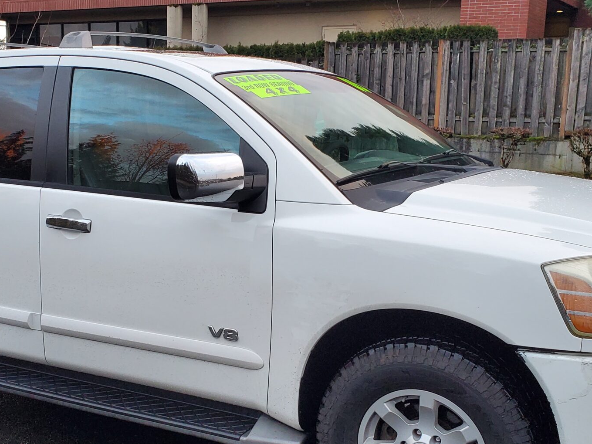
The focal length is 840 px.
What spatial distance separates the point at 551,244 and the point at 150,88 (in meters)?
1.75

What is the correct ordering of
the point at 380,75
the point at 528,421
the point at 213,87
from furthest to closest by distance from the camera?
the point at 380,75
the point at 213,87
the point at 528,421

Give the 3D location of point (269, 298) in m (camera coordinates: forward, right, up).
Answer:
(3.13, -0.10, -0.29)

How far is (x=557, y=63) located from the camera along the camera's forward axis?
51.4 feet

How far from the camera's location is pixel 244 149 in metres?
3.28

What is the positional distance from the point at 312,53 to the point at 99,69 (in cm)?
1534

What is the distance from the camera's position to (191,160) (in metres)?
2.90

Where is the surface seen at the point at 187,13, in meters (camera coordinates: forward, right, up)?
(24.18, -3.12, 5.91)

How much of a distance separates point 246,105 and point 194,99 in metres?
0.23

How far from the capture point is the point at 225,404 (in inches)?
133

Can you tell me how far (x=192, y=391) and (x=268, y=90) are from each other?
131 cm

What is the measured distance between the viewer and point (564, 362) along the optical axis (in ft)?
8.78

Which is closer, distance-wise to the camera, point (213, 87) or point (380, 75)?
point (213, 87)

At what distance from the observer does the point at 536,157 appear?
15.7 m

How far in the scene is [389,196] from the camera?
124 inches

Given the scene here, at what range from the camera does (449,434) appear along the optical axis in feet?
9.53

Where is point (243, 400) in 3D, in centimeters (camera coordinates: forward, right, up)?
(326, -21, -70)

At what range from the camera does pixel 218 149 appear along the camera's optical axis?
335 centimetres

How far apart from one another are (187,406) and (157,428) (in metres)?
0.24

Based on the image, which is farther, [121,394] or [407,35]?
[407,35]

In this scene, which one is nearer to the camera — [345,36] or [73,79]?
[73,79]

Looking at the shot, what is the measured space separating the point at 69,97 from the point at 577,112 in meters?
13.4

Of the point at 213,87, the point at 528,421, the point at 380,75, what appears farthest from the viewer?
the point at 380,75
